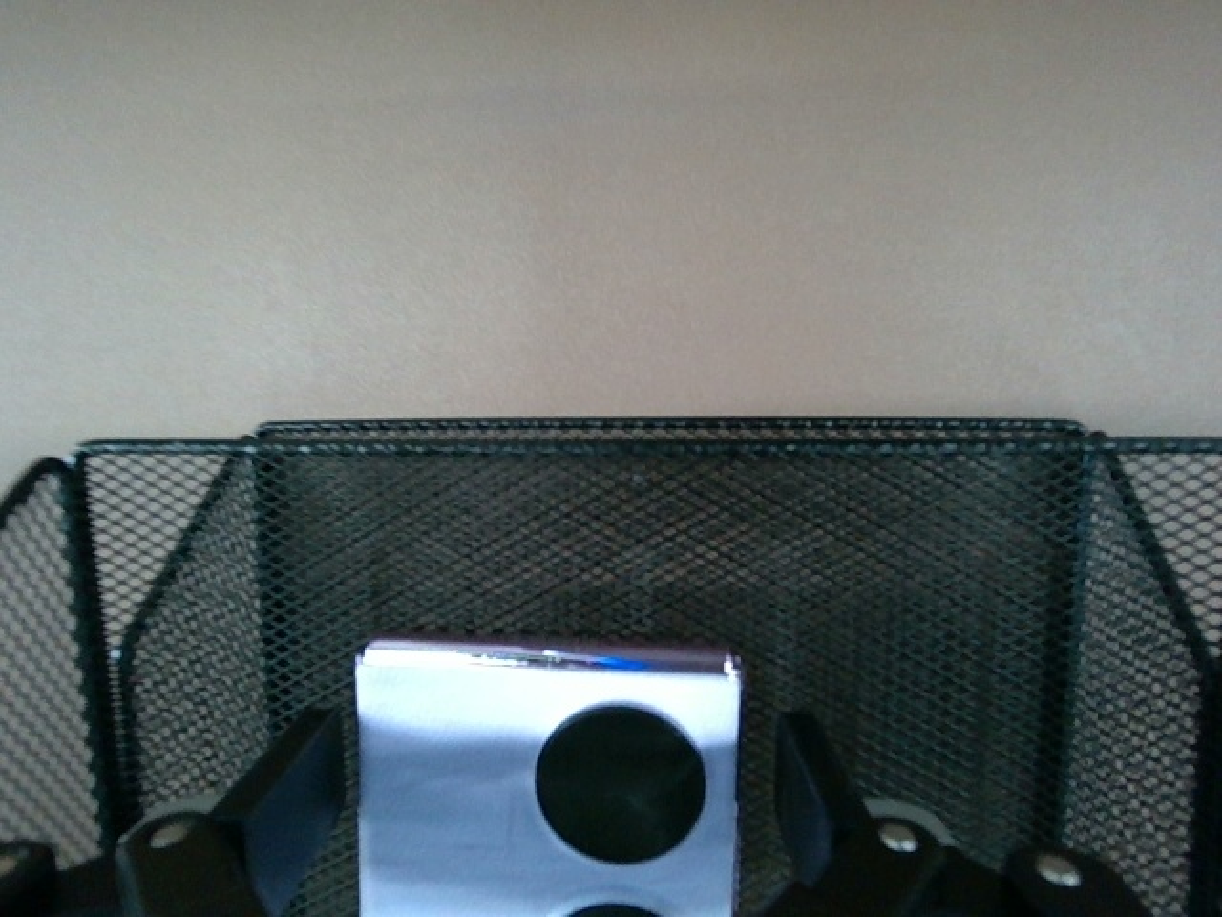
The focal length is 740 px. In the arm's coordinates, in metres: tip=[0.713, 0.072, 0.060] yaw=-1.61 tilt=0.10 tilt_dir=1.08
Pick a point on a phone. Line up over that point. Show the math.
Phone: pixel (461, 767)
Where the gripper would land: (567, 730)
Gap right in the image ≈ -0.016 m
Gap up in the image ≈ 0.002 m
Image right, in the arm's axes = (cos(yaw), sin(yaw)) = (cos(-1.61), sin(-1.61)) = (-0.039, -0.999)
Image up, in the arm's axes = (-sin(yaw), cos(yaw)) = (0.999, -0.039)
Move = gap right * image right + gap up * image up = -0.016 * (-0.039, -0.999) + 0.002 * (0.999, -0.039) = (0.003, 0.016) m
New position = tip + move = (0.713, 0.072) + (0.003, 0.016) = (0.716, 0.088) m
Length of the move = sqrt(0.003^2 + 0.016^2) = 0.016 m
Lined up already (within 0.02 m)? 0.016 < 0.02, so yes
